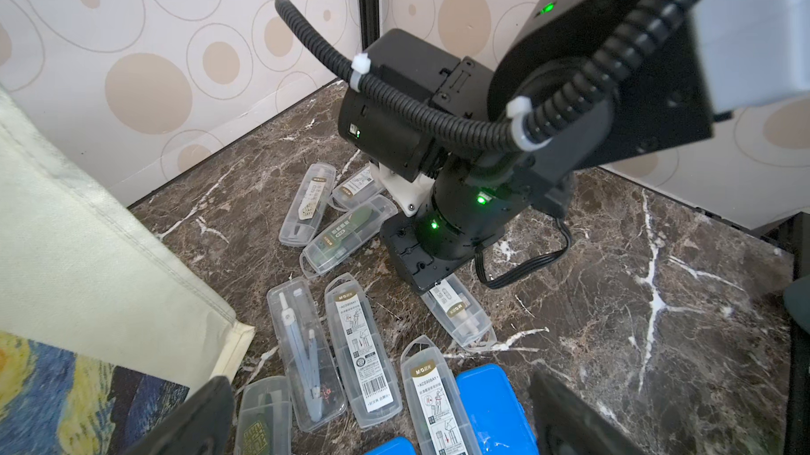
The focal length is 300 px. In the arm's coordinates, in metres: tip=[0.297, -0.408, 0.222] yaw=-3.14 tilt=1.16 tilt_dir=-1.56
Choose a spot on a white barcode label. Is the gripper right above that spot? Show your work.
White barcode label: at (377, 393)
Spot straight below the gripper: (385, 449)
Offset right in the picture ≈ -0.007 m
Offset up in the picture ≈ 0.038 m
Picture right, in the arm's axes = (cos(yaw), sin(yaw)) = (cos(-3.14), sin(-3.14)) = (-1.000, -0.002)
Picture up, in the arm's axes = (-sin(yaw), cos(yaw)) = (0.002, -1.000)
Move = offset right × picture right + offset up × picture up = -0.007 × (-1.000, -0.002) + 0.038 × (0.002, -1.000) = (0.007, -0.038) m
Target = tip + move = (0.297, -0.408) + (0.007, -0.038) = (0.304, -0.446) m
Length of the move = √(0.007² + (-0.038)²) = 0.039 m
Lined up (within 0.02 m)? 0.039 ≥ 0.02, so no
